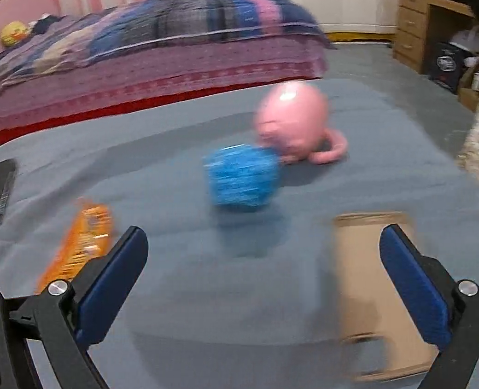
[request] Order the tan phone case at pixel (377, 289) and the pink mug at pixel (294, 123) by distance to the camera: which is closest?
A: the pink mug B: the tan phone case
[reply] B
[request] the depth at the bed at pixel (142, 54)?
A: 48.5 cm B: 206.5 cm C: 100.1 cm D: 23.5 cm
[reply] C
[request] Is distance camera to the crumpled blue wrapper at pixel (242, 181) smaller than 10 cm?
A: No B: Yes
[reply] A
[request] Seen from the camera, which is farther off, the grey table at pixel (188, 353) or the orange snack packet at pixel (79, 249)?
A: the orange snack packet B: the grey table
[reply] A
